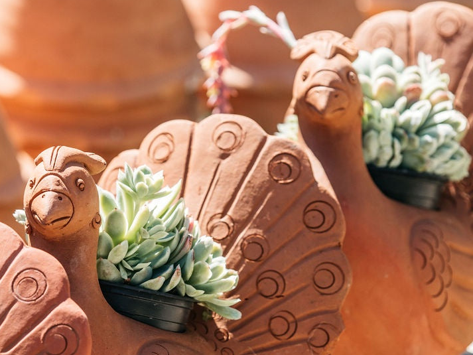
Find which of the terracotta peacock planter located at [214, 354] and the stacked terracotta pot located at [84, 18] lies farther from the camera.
stacked terracotta pot
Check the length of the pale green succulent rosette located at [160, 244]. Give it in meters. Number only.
0.114
